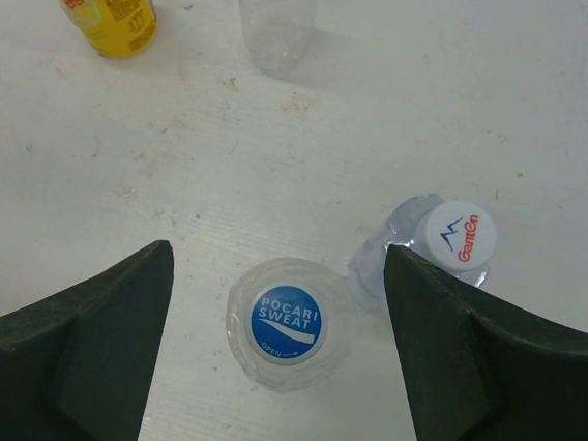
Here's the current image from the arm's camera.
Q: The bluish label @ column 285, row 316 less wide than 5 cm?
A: yes
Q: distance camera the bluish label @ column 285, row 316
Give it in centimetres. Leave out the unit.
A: 15.3
